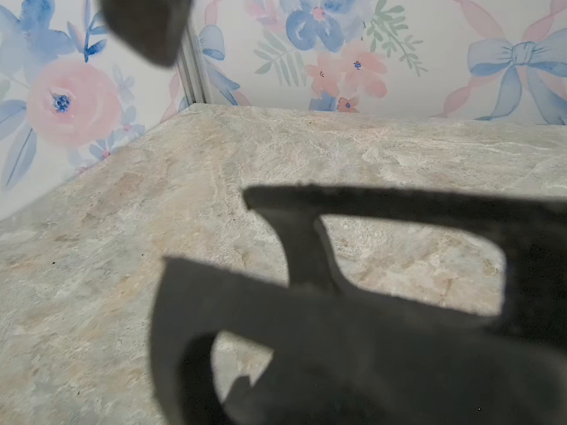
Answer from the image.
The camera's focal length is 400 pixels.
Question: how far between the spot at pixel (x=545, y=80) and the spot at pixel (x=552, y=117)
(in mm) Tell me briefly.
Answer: It comes to 52 mm.

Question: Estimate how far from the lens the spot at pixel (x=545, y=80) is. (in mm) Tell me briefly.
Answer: I'd estimate 501 mm.

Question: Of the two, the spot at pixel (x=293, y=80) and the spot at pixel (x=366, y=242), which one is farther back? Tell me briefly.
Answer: The spot at pixel (x=293, y=80) is further.

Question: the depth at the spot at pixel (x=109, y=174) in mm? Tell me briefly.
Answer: I'd estimate 565 mm.

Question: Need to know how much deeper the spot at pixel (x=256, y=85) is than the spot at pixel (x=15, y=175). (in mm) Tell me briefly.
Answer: 172 mm behind.

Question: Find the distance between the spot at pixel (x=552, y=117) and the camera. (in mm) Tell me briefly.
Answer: Somewhere near 521 mm.

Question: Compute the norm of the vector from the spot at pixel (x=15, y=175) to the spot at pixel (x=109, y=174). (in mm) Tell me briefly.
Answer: I'd say 112 mm.

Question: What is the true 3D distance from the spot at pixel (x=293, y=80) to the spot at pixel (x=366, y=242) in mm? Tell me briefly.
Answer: It comes to 396 mm.

